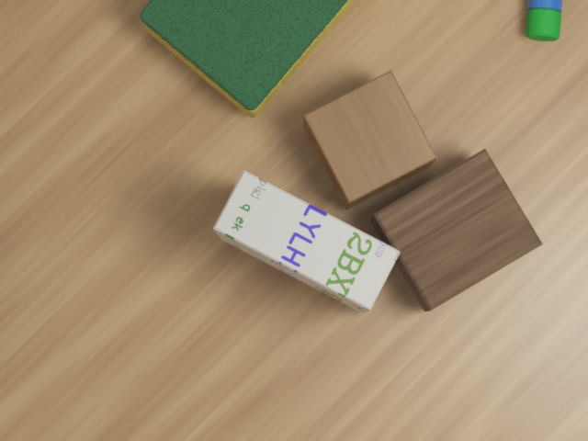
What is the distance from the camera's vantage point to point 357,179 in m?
0.765

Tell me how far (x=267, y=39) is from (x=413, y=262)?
4.79 inches

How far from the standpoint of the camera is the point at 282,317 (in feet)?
2.640

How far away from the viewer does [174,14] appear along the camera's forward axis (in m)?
0.783

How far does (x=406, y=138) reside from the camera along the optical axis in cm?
76.6

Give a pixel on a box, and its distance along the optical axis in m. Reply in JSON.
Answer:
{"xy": [305, 243], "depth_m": 0.722}

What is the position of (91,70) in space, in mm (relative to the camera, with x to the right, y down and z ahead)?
(-96, -71, 813)

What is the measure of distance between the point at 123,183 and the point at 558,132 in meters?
0.206

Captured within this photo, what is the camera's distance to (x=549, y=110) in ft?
2.661

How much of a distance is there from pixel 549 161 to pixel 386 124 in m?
0.092

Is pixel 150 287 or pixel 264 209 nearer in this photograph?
pixel 264 209

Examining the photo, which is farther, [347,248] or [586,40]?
[586,40]

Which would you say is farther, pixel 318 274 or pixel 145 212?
pixel 145 212

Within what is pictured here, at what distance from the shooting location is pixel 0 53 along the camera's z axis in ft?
2.669

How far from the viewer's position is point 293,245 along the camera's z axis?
0.721 m

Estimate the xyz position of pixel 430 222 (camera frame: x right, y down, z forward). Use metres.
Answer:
(0.061, 0.001, 0.766)

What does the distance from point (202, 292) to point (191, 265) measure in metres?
0.014

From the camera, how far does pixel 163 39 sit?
2.592 feet
